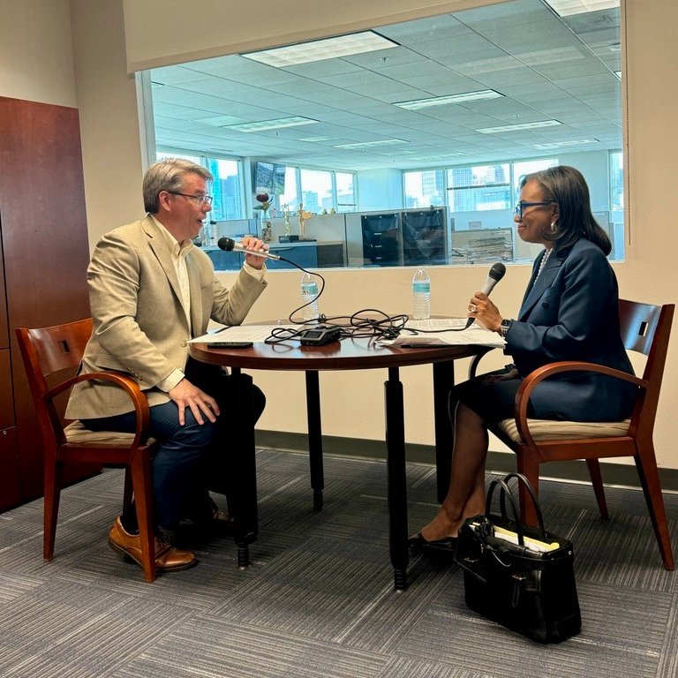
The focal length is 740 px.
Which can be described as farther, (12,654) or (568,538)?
(568,538)

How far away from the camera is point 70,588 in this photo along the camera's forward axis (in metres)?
2.41

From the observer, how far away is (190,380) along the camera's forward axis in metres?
2.75

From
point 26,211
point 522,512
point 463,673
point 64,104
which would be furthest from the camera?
point 64,104

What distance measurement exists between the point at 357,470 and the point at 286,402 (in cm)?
57

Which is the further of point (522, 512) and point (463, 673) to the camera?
point (522, 512)

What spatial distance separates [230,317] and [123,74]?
171 cm

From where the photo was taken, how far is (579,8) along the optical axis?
4.05m

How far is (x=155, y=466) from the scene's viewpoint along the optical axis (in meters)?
2.42

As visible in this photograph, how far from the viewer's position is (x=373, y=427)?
3709mm

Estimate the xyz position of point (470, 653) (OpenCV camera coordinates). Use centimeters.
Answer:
(34, 81, 191)

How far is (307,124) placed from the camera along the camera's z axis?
7.34 m

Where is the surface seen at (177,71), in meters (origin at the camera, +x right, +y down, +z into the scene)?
(-0.90, -1.48, 4.13)

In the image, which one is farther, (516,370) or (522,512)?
(516,370)

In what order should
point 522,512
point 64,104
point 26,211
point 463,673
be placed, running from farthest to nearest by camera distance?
point 64,104, point 26,211, point 522,512, point 463,673

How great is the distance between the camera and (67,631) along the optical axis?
2.12 meters

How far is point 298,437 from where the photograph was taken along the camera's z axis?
12.9 feet

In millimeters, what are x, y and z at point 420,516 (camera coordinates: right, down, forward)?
(326, 707, 2973)

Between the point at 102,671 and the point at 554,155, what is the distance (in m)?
3.92

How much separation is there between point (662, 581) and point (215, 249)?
9.28 ft

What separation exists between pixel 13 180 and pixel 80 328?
0.93 m

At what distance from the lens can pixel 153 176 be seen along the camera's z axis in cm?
268

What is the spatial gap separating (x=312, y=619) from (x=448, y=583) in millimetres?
457
